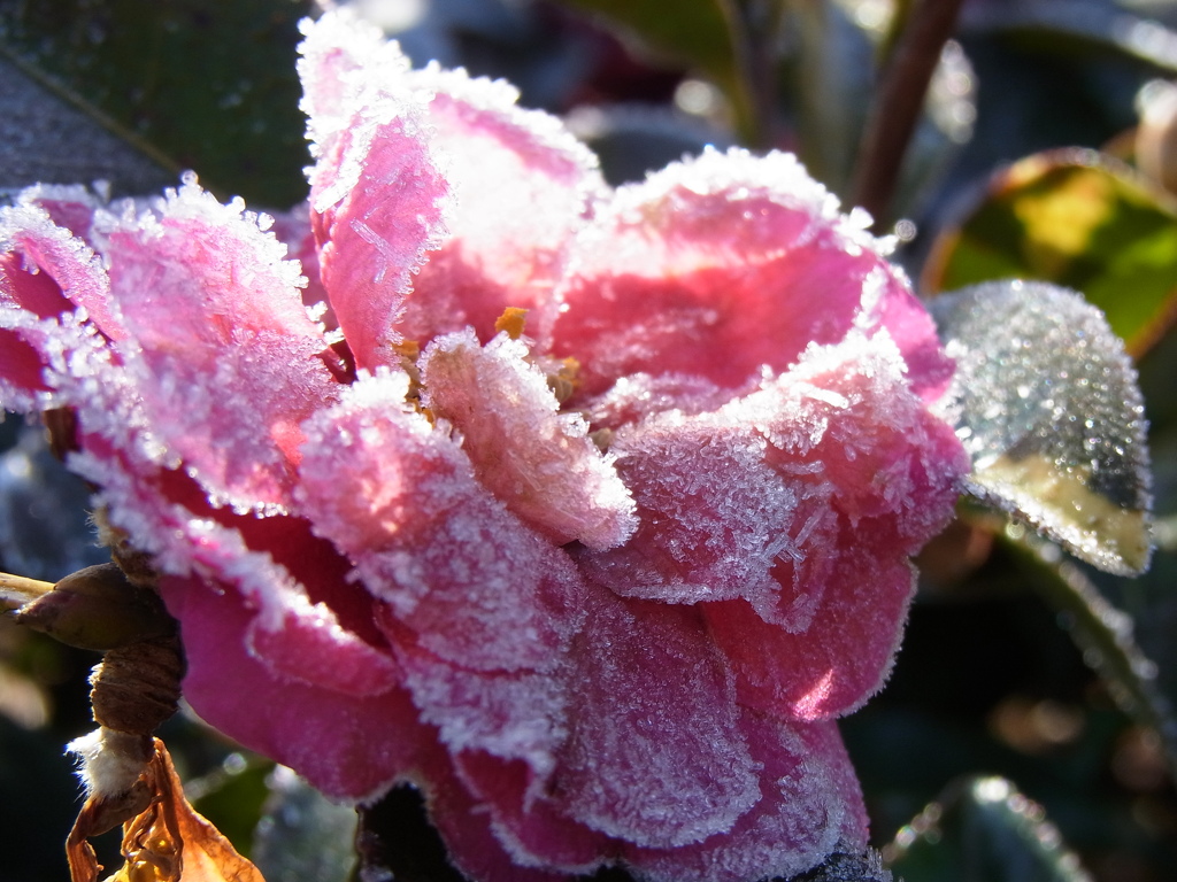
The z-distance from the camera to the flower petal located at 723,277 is 14.5cm.
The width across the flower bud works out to 0.6cm.
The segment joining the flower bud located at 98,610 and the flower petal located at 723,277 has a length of 5.9cm.
